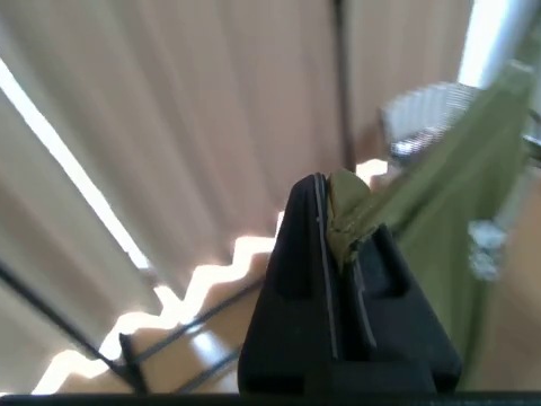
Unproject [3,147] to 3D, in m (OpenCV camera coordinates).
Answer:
(-0.492, -0.103, 0.718)

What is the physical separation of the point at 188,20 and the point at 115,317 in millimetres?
838

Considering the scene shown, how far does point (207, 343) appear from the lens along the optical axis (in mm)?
1079

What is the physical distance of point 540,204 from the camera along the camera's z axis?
1.222 meters

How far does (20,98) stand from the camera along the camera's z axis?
0.662 metres

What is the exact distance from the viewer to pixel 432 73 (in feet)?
4.203

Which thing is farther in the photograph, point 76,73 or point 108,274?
point 108,274

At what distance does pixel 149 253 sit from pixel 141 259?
27 mm

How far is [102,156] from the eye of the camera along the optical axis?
0.807 meters

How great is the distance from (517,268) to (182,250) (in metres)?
1.009

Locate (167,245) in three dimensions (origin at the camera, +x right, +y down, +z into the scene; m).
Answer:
(-0.284, 0.115, 1.043)

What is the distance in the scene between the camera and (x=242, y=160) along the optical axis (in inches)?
40.17

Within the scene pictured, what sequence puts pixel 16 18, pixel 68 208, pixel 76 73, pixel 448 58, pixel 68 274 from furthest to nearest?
pixel 448 58, pixel 68 274, pixel 68 208, pixel 76 73, pixel 16 18

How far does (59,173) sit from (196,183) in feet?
1.011

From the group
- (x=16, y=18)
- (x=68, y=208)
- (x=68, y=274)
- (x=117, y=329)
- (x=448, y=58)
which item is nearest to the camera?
(x=16, y=18)

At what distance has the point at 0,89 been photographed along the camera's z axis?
0.646 meters

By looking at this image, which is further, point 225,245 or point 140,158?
point 225,245

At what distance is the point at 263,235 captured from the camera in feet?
3.994

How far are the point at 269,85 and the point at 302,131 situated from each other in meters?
0.191

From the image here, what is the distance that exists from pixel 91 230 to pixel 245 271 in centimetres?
49.0

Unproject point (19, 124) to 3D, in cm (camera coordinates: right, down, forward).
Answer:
(-44.7, -14.0, 69.2)

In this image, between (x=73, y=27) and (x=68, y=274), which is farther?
(x=68, y=274)

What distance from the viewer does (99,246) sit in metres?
0.930
